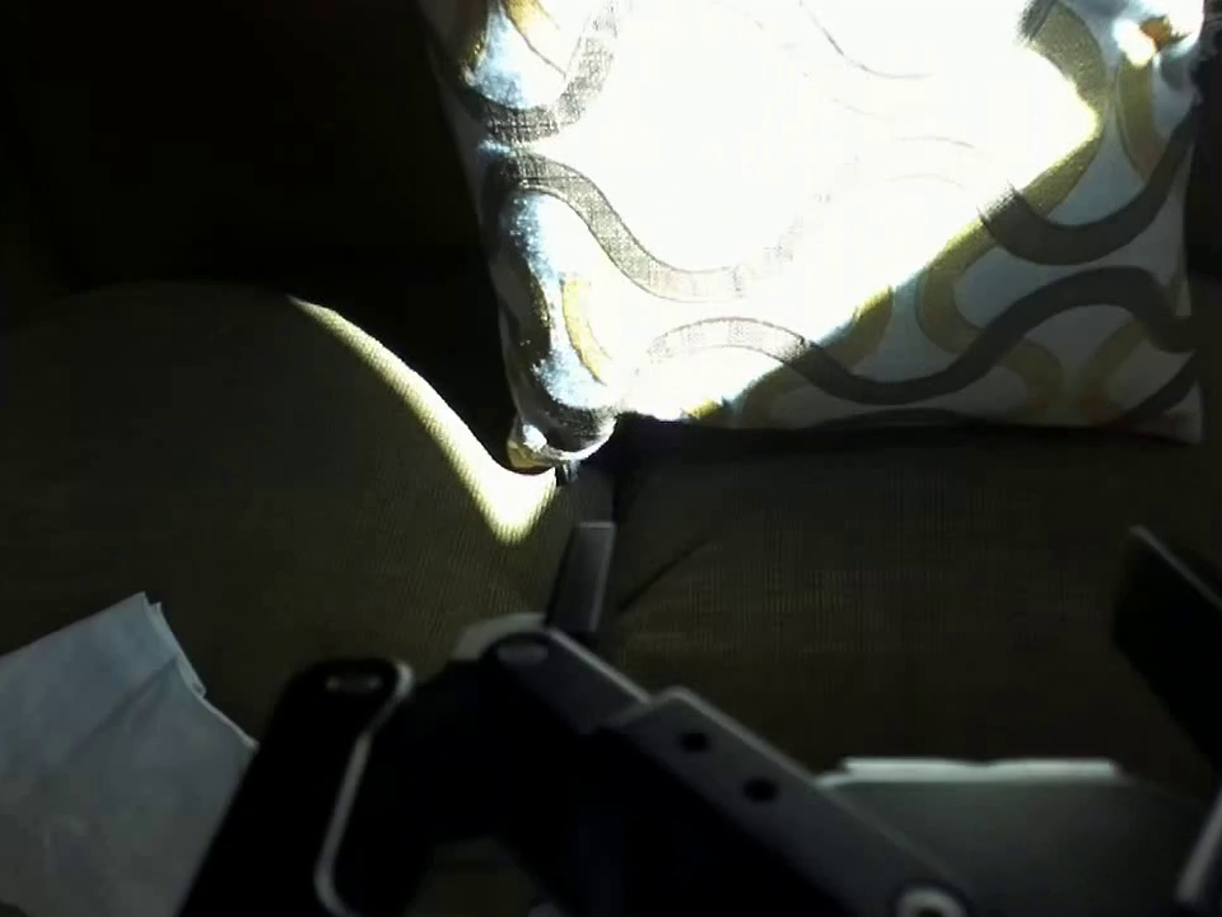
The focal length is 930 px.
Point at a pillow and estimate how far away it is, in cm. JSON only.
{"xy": [830, 199], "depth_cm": 50.6}
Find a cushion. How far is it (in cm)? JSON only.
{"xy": [864, 587], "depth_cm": 56.9}
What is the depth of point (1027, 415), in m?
0.614
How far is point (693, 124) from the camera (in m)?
0.497
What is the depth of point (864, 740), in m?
0.533
